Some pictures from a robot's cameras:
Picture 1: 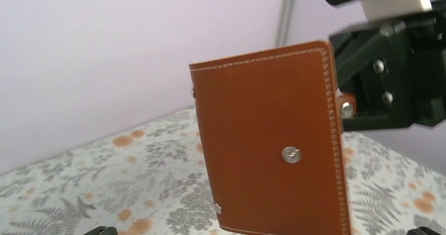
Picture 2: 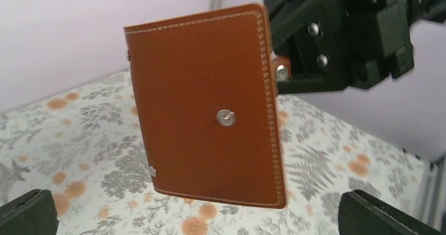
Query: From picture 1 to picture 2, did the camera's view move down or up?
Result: Down.
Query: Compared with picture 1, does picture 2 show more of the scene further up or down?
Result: Down.
